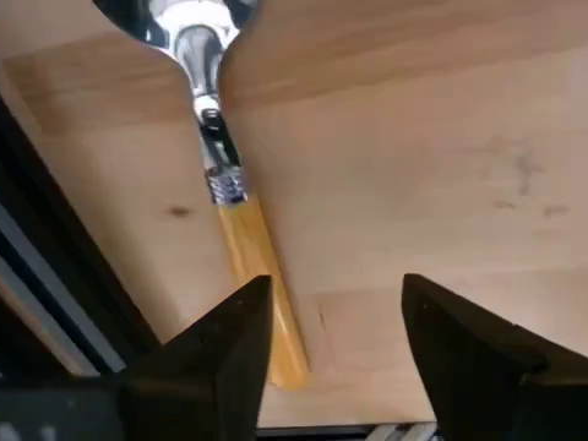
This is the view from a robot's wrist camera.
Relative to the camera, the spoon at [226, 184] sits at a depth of 11.7 cm.
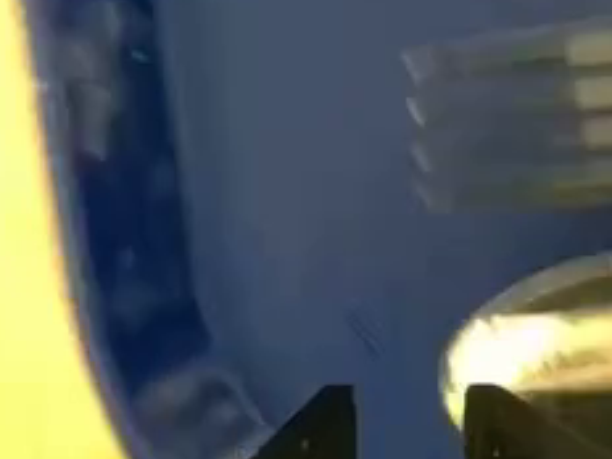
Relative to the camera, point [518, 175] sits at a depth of 14.4 cm.
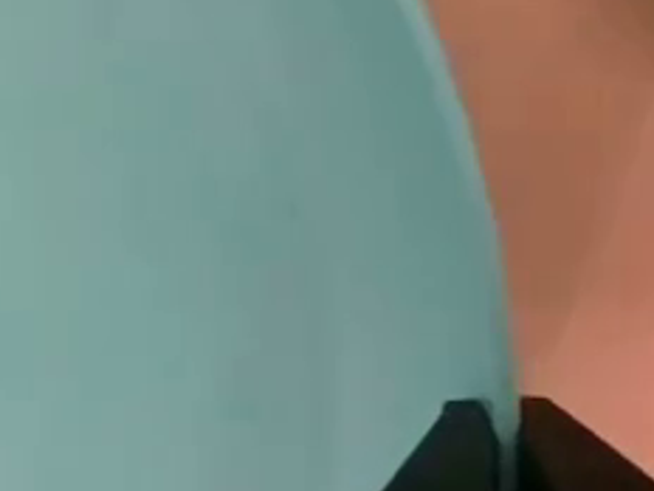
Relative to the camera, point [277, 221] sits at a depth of 13.8 cm.
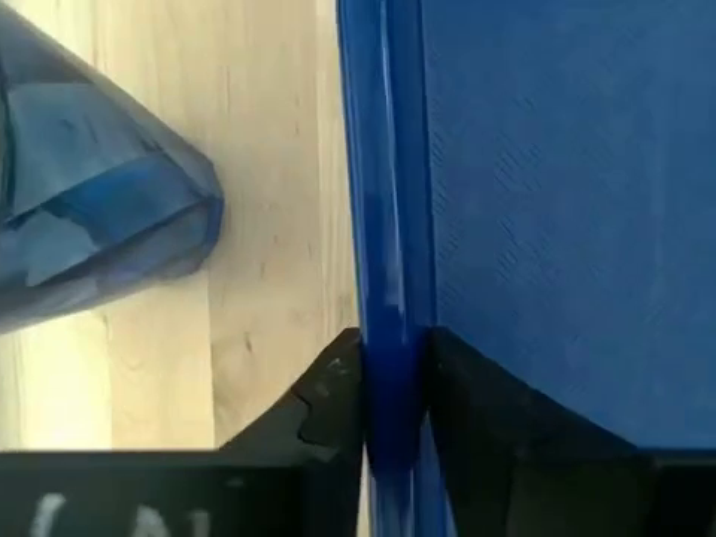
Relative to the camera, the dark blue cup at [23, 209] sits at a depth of 8.4 cm.
